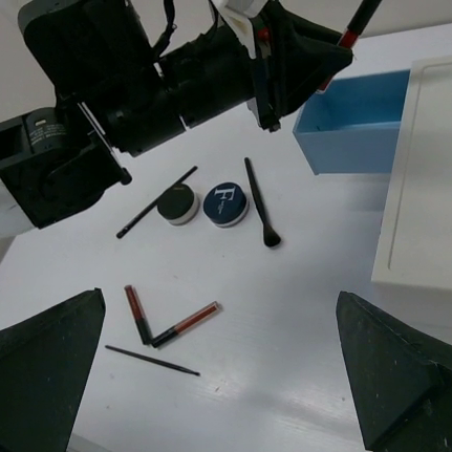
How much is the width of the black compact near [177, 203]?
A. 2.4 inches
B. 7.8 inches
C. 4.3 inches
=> A
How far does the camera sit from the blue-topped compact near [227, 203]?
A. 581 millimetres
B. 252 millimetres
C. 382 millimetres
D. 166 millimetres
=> A
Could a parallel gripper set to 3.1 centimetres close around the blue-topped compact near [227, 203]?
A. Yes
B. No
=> B
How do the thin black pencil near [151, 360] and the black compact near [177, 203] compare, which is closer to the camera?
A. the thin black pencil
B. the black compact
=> A
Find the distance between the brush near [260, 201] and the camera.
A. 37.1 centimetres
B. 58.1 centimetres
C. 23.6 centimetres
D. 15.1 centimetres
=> B
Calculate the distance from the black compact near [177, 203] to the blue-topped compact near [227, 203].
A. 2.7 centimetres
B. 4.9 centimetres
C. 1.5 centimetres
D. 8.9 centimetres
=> D
